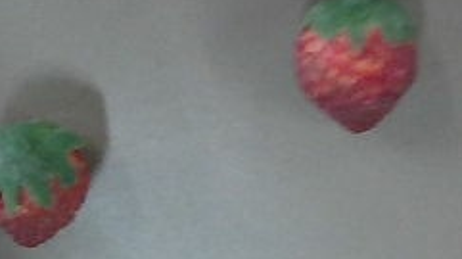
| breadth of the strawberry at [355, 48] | 3.0 cm |
